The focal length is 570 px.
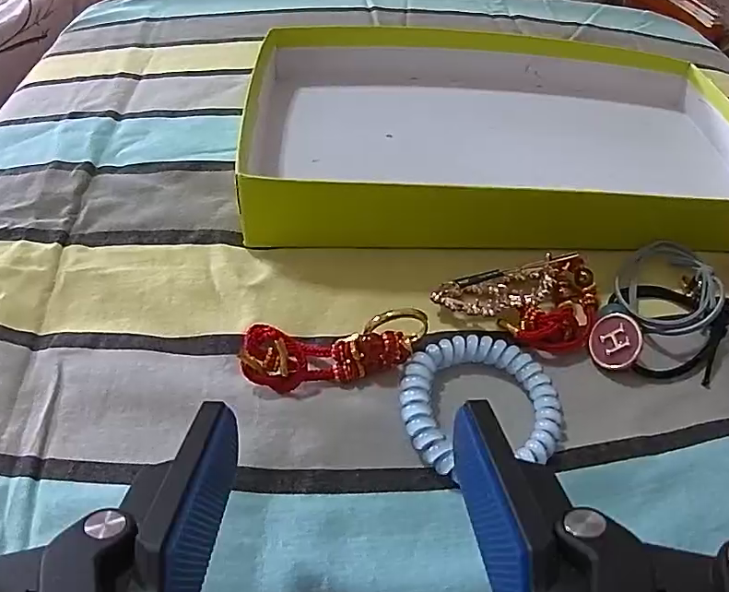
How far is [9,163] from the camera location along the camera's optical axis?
249 millimetres

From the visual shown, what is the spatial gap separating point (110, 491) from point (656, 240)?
0.766 feet

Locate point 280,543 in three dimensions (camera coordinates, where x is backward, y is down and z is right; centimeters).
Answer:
(-14.6, 6.9, -2.3)

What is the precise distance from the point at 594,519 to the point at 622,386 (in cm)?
12.3

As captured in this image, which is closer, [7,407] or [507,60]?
[7,407]

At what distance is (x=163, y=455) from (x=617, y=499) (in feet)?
0.463

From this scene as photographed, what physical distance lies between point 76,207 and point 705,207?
27.8cm

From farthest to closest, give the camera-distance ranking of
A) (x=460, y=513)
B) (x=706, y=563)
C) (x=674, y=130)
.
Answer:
(x=674, y=130) > (x=460, y=513) > (x=706, y=563)

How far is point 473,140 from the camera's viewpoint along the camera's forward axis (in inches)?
10.95

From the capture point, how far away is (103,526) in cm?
7.5

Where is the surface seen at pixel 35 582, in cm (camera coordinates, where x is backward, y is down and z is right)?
(-6.6, 4.3, -4.8)

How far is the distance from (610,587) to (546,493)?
0.078 ft

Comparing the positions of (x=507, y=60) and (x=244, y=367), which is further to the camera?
(x=507, y=60)

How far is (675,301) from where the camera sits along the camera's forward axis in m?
0.216

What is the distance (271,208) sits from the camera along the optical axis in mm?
206

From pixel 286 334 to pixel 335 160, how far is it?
102mm

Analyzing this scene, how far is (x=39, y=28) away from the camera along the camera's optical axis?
0.517 m

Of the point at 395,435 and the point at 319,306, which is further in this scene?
the point at 319,306

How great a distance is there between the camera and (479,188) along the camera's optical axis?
0.201 meters

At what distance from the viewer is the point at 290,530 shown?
0.149 metres

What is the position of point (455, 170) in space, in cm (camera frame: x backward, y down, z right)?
(-26.0, -5.9, 4.3)

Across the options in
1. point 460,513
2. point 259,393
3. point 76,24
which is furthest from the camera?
point 76,24

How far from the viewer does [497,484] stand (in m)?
0.091
